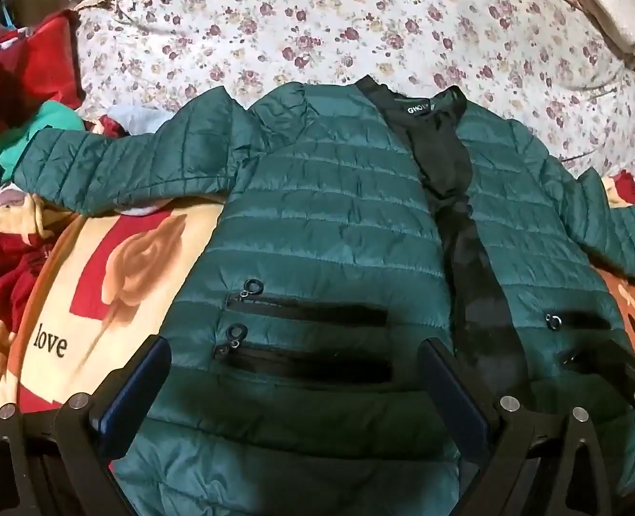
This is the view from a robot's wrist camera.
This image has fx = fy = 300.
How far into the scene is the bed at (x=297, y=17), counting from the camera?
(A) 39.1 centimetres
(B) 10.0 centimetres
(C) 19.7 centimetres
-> A
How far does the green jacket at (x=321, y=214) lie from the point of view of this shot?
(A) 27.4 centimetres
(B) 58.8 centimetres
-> A
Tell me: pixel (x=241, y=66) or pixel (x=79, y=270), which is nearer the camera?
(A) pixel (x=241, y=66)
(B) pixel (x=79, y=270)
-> B
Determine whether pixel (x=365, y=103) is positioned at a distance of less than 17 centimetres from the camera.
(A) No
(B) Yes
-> A
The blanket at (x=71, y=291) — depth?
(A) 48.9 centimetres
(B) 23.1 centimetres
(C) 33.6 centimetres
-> B
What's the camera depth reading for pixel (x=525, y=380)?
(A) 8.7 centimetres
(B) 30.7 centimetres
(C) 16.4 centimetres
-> C
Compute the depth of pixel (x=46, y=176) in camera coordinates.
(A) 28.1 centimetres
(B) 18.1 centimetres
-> A
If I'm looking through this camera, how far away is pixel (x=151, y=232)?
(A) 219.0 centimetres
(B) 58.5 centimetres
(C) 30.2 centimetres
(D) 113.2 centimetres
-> C
